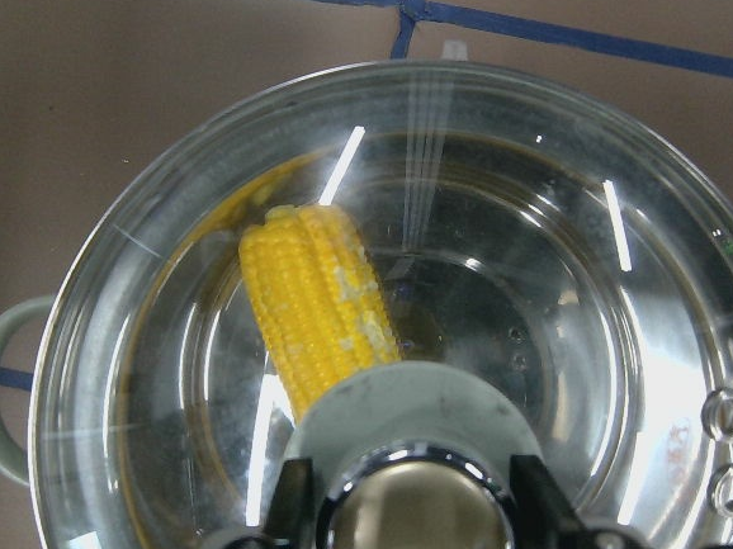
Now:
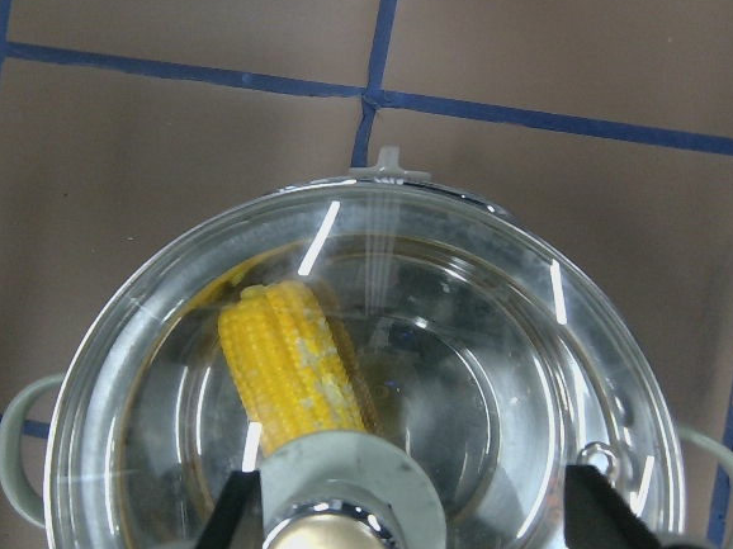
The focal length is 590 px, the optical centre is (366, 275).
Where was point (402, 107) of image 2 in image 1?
[445, 21]
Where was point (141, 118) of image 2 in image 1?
[141, 21]
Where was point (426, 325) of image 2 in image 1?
[471, 263]
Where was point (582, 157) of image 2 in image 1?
[644, 88]
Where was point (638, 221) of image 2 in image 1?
[701, 161]
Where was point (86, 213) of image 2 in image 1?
[75, 130]
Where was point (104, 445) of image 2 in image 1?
[103, 384]
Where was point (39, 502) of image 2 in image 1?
[22, 455]
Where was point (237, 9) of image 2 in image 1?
out of view
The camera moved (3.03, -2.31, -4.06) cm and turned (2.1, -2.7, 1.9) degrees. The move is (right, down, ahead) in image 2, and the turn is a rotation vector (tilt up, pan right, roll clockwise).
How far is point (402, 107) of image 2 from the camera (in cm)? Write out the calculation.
Match in image 1: (445, 21)
Lens distortion: small
With the camera's turn undone = (445, 21) rotated by (-2.1, 2.7, -1.9) degrees = (464, 42)
Disparity in y = 42 - 107 = -65 px
Pixels from centre = 42 - 275 = -233 px
Depth = (focal length × move down - pixels from centre × move ahead) / disparity = (590 × (-2.31) - (-233) × (-4.06)) / (-65) = (-1362.9 - 945.98) / (-65) = -2308.88 / (-65) = 35.5 cm
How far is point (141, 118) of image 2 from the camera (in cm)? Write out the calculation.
Match in image 1: (141, 21)
Lens distortion: small
With the camera's turn undone = (141, 21) rotated by (-2.1, 2.7, -1.9) degrees = (168, 57)
Disparity in y = 57 - 118 = -61 px
Pixels from centre = 57 - 275 = -218 px
Depth = (focal length × move down - pixels from centre × move ahead) / disparity = (590 × (-2.31) - (-218) × (-4.06)) / (-61) = (-1362.9 - 885.08) / (-61) = -2247.98 / (-61) = 36.9 cm
